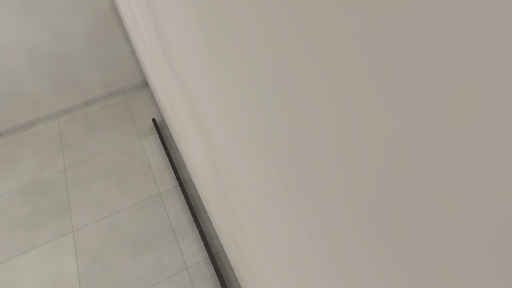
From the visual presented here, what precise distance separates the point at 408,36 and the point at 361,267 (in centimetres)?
9.5

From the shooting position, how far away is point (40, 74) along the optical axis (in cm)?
234.4

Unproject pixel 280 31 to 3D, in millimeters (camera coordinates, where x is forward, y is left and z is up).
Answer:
(113, -8, 37)

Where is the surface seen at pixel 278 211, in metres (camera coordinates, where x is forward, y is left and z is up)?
(0.224, -0.015, -0.044)

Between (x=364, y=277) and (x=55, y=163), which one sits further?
(x=55, y=163)

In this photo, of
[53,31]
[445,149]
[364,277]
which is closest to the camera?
[445,149]

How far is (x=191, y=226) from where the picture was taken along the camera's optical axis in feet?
6.025

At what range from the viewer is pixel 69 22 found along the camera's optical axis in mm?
2217

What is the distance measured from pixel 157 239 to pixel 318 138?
6.036 ft

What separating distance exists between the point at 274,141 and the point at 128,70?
268.3 cm

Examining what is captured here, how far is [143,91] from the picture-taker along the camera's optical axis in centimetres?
267.2

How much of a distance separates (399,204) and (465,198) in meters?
0.023

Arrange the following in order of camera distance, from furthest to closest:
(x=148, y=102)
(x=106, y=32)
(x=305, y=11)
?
(x=148, y=102)
(x=106, y=32)
(x=305, y=11)

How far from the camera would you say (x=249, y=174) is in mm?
266

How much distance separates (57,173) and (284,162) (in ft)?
7.862

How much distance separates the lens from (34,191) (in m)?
2.108

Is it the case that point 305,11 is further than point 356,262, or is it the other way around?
point 356,262

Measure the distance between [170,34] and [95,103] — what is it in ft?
8.352

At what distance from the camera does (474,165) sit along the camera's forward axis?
0.201 ft

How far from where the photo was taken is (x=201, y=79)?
0.968 ft

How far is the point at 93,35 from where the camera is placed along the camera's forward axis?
7.655 ft

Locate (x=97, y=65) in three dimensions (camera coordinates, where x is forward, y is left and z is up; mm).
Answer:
(2477, 1140, 565)

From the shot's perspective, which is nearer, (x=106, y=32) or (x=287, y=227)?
(x=287, y=227)
